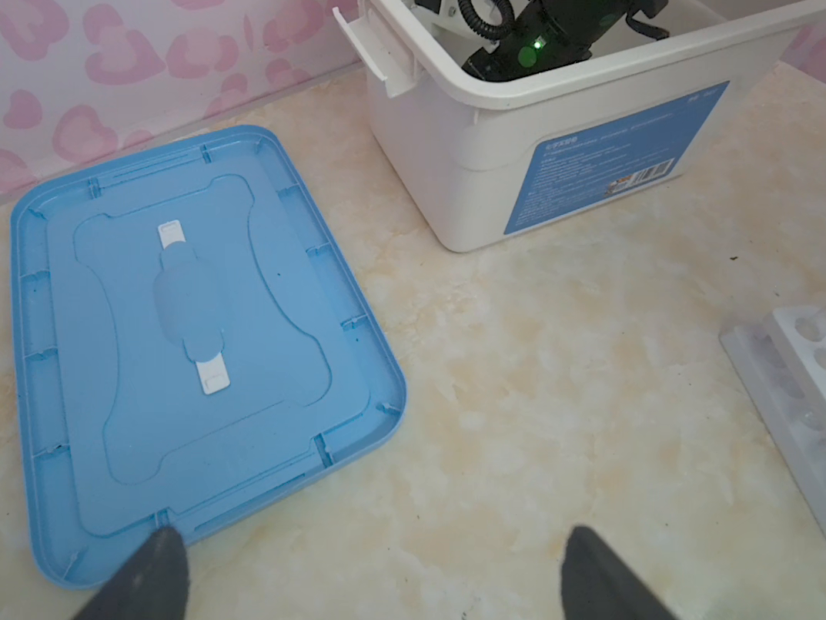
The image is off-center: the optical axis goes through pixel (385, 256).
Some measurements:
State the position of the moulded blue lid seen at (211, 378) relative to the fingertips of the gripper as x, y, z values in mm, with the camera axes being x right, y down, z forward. (-112, 29, 279)
